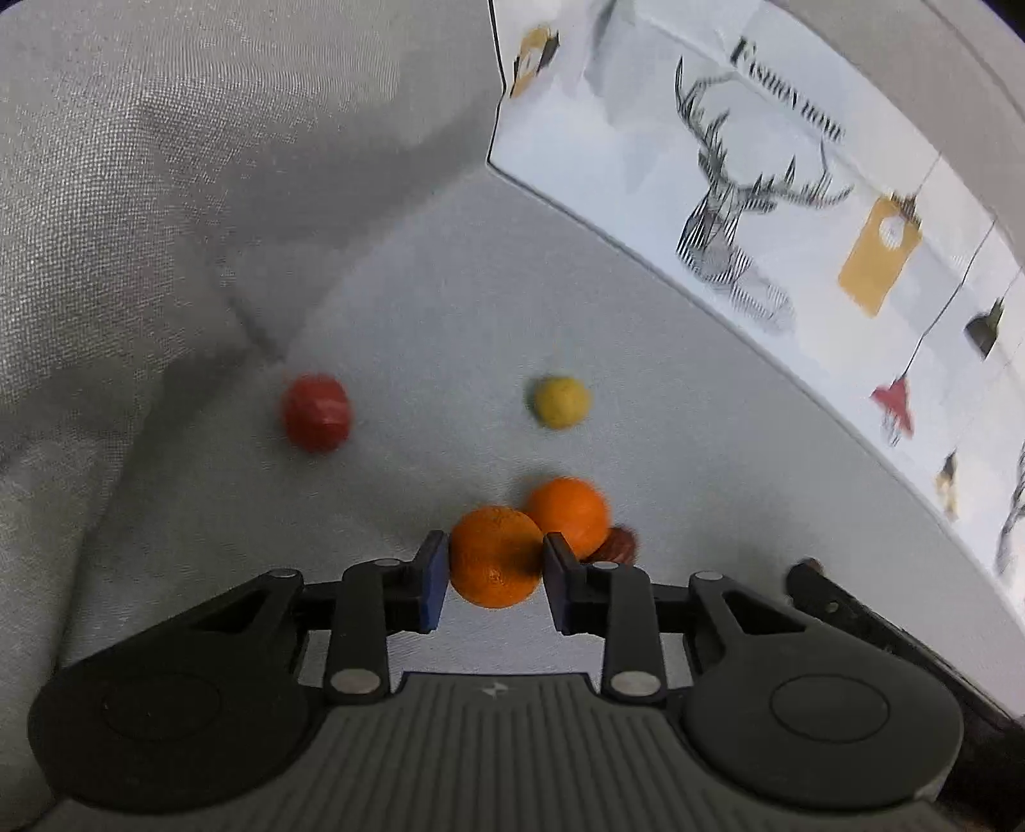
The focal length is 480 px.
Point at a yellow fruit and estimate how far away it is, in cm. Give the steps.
Pixel: (562, 400)
Opposite edges: (530, 403), (591, 403)
Size in pixels = 591 − 530 = 61 px
Actual size ≈ 3.0 cm
Distance = focal length × actual size ÷ size in pixels = 480 × 3.0 ÷ 61 = 23.6 cm
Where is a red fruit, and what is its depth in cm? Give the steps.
Pixel: (318, 413)
Opposite edges: (316, 374), (316, 453)
Size in pixels = 453 − 374 = 79 px
Actual size ≈ 3.3 cm
Distance = focal length × actual size ÷ size in pixels = 480 × 3.3 ÷ 79 = 20.1 cm
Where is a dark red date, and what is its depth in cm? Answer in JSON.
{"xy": [619, 544], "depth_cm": 20.6}
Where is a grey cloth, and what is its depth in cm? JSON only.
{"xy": [448, 288], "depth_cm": 25.2}
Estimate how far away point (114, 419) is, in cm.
10.8
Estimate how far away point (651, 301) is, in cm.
29.8
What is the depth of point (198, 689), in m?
0.050
